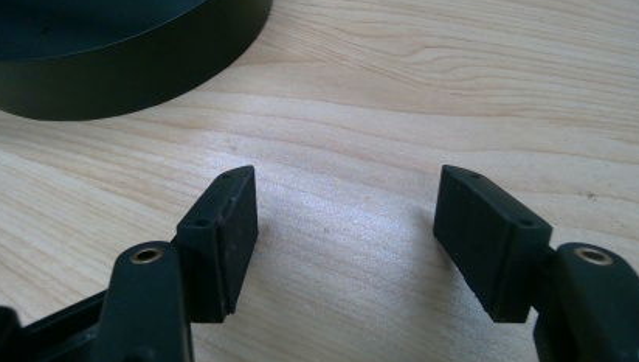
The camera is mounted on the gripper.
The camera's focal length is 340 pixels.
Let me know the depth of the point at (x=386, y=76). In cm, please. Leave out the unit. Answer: 13.7
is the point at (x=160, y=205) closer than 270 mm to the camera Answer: yes
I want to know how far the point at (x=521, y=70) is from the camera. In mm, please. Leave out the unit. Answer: 138
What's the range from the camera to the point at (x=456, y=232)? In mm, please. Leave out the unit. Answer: 82
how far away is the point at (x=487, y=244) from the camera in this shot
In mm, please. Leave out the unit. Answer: 70
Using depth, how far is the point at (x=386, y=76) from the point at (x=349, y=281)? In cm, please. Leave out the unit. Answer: 8.4
